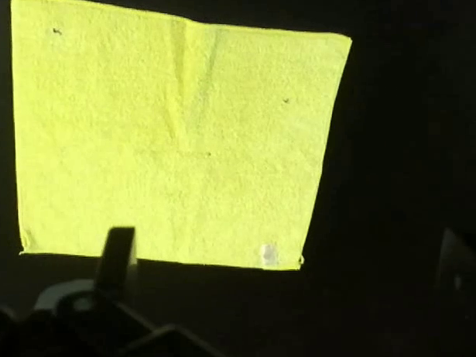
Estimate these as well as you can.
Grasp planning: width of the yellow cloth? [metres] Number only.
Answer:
0.364
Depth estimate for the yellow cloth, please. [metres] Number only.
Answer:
0.641
